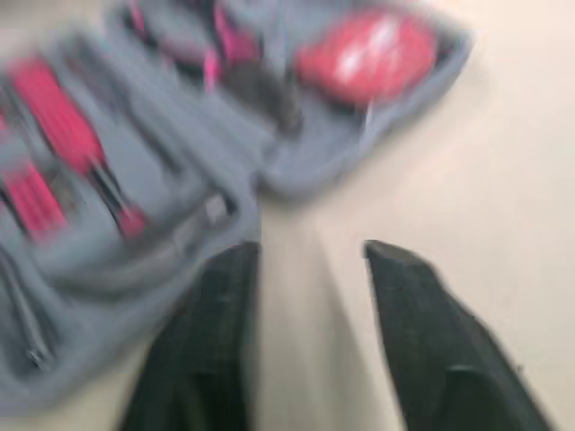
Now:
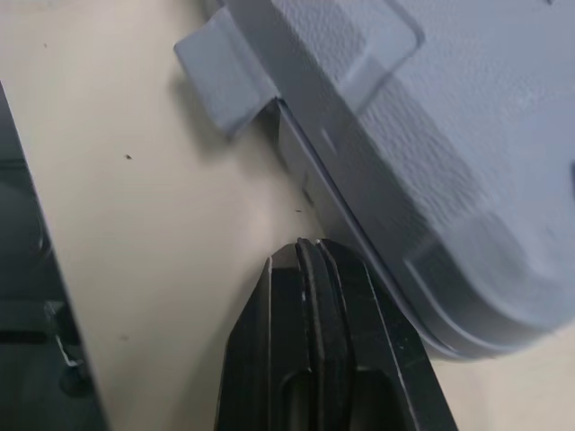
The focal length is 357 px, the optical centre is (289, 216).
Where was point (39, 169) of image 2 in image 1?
out of view
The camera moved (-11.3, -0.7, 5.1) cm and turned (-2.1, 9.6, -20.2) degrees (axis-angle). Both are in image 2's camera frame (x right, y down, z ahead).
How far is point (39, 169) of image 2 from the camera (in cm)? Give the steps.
Same point in image 1: out of view, so can't triangulate
Depth by eye ≈ 10.5 cm
